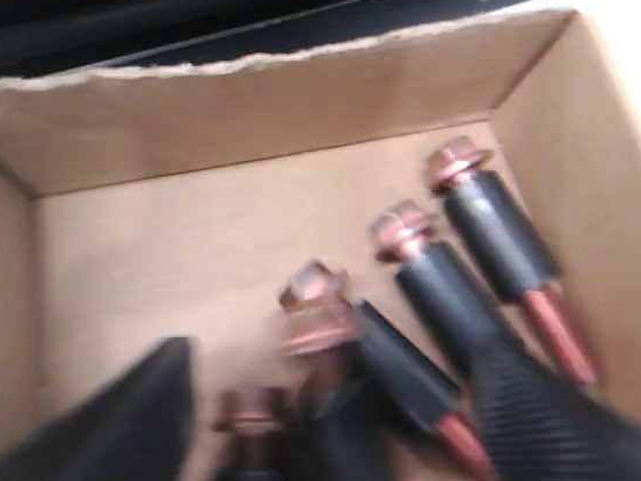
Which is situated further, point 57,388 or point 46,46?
point 46,46

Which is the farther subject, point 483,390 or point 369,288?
point 369,288

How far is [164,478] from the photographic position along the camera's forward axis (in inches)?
4.01

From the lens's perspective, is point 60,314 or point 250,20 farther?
point 250,20

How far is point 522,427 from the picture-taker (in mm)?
96

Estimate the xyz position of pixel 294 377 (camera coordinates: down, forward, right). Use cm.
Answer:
(3.8, 16.2, -0.7)

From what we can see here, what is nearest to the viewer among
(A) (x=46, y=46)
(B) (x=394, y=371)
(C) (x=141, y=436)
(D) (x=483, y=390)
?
(C) (x=141, y=436)

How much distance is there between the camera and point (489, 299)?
0.534 ft

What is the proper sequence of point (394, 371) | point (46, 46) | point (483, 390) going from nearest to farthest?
point (483, 390) < point (394, 371) < point (46, 46)

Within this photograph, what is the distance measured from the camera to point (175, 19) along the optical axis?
18.4 centimetres

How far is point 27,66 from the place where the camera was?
7.10 inches

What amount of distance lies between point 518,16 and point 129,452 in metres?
0.12

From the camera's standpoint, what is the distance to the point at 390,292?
0.17 meters

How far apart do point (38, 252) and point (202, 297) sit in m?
0.05

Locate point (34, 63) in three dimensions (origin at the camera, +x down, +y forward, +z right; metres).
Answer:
(-0.056, 0.180, -0.089)

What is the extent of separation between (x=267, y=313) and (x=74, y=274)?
0.180 feet

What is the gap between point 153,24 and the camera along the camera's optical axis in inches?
7.21

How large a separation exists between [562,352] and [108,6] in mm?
171

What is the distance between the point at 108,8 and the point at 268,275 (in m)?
0.10

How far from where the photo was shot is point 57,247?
0.16 m

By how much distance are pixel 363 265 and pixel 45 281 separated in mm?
90

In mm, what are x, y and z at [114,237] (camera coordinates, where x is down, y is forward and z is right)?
(-1, 167, -59)

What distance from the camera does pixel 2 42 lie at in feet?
0.57
